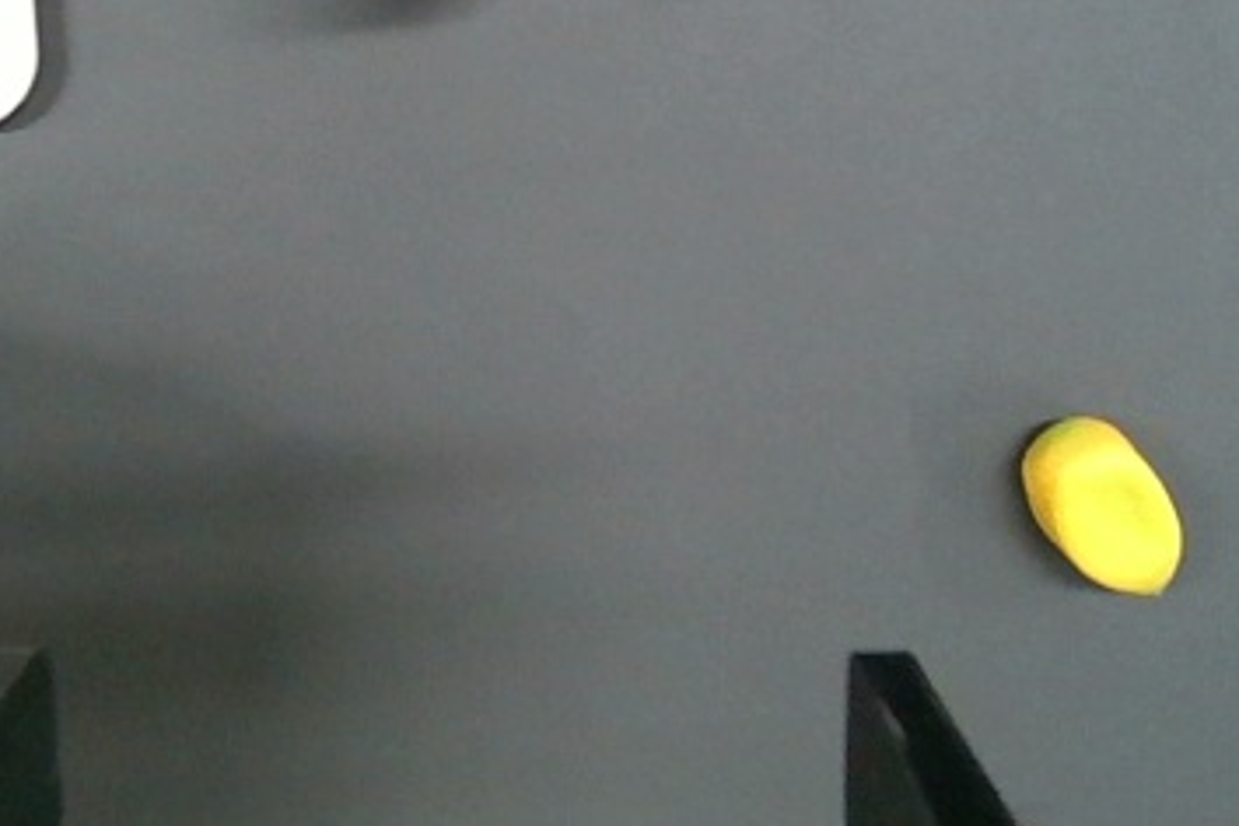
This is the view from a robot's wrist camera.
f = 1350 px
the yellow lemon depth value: 0.58 metres
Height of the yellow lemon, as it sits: 0.05 metres
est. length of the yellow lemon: 0.08 metres
